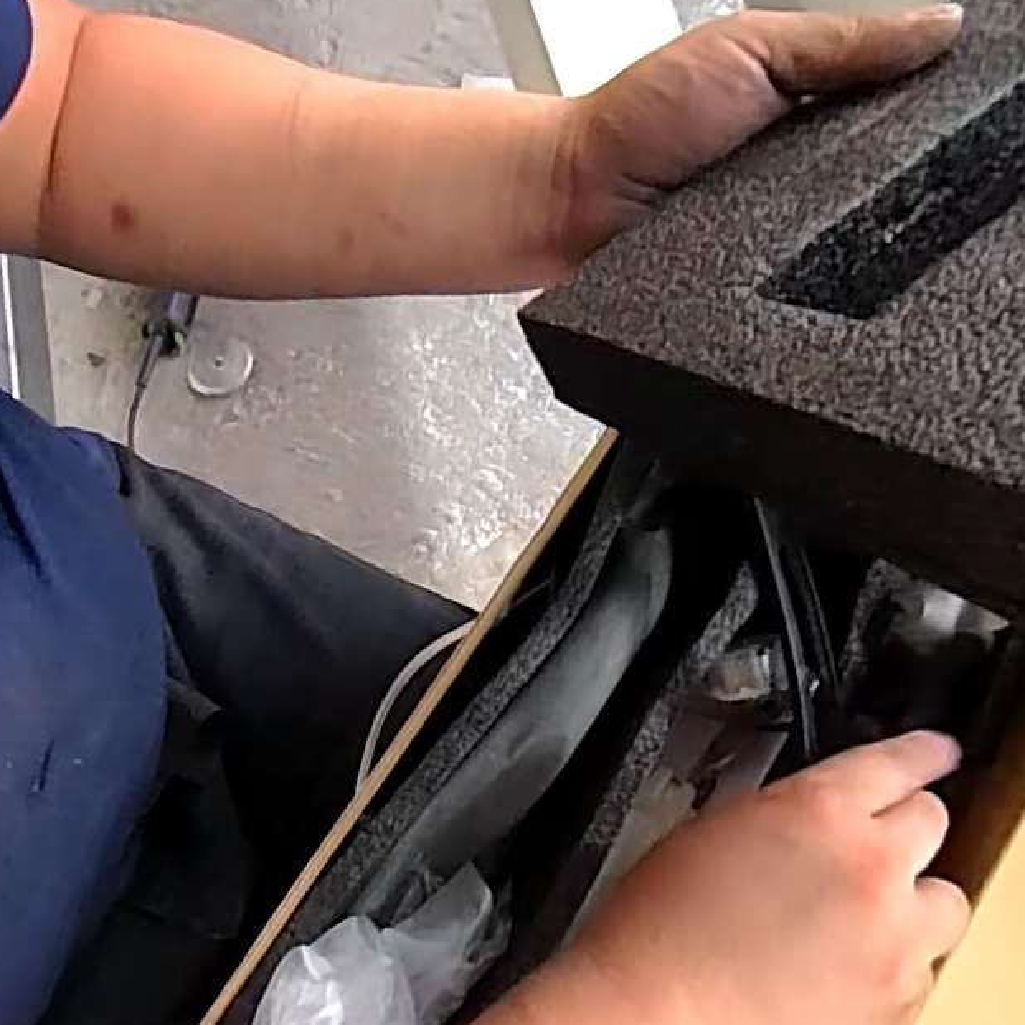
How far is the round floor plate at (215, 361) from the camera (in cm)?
105.8
